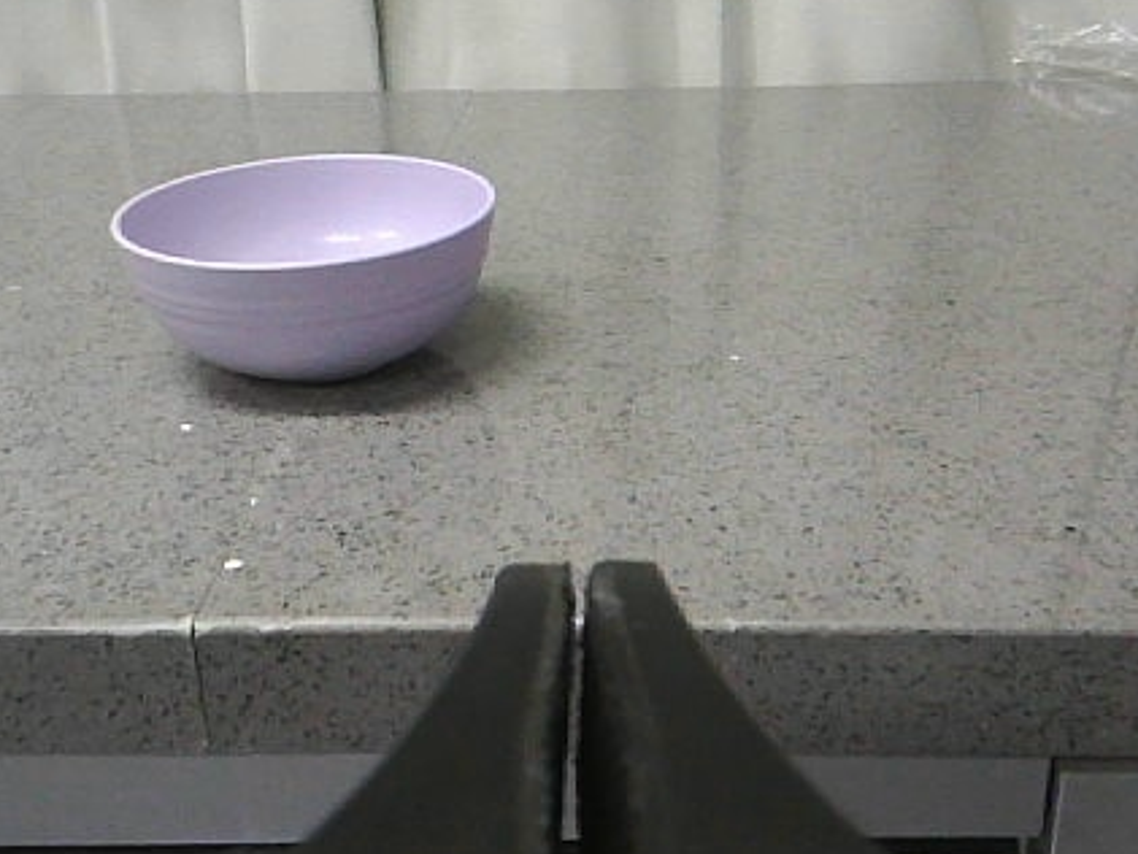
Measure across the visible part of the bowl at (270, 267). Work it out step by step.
Actual size ≈ 11.4 cm
Endpoints: (128, 267), (479, 267)
Apparent size = 479 - 128 = 351 px
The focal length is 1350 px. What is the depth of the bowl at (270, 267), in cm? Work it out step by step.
Distance from the camera = focal length · actual size / apparent size = 1350 · 11.4 / 351 = 43.8 cm
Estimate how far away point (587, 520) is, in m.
0.384
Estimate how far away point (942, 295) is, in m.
0.542
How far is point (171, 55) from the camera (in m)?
0.941
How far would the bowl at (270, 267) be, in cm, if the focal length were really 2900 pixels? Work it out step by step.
Distance from the camera = focal length · actual size / apparent size = 2900 · 11.4 / 351 = 94.2 cm
